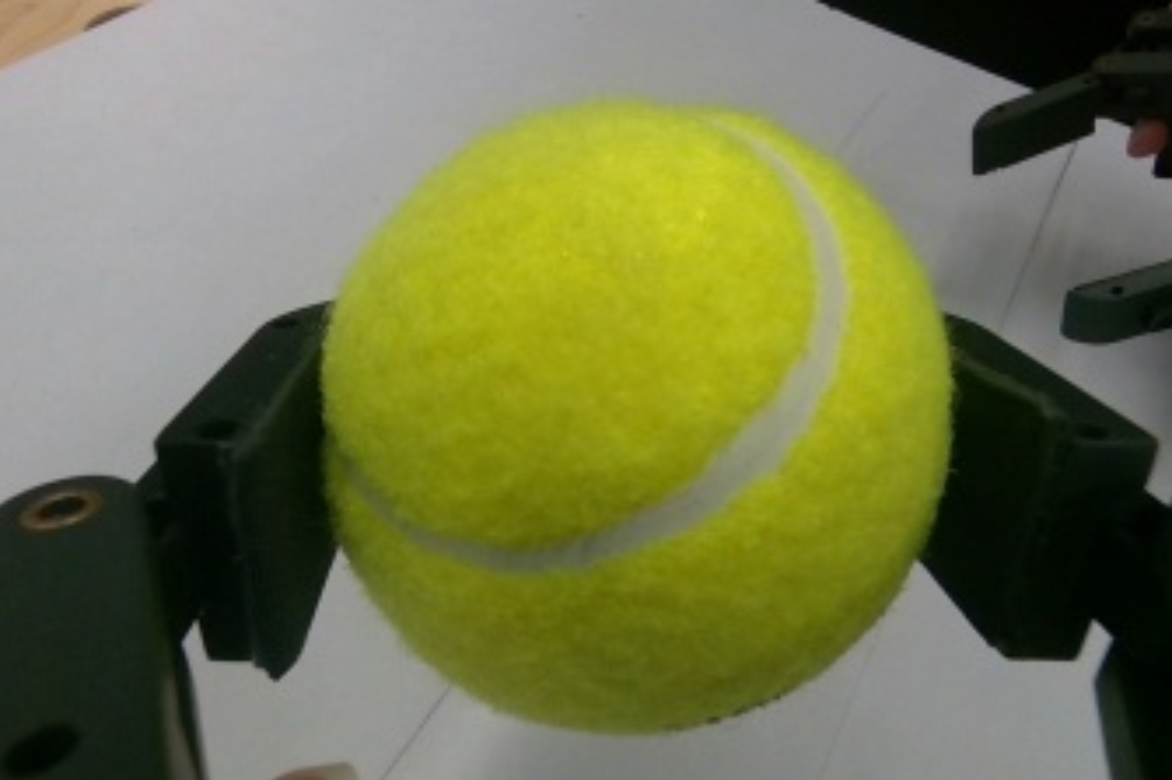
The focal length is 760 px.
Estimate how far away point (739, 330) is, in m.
0.064
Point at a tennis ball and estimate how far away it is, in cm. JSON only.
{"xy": [638, 362], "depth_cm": 6.4}
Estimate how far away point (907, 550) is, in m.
0.073
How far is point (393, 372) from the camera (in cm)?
7.3
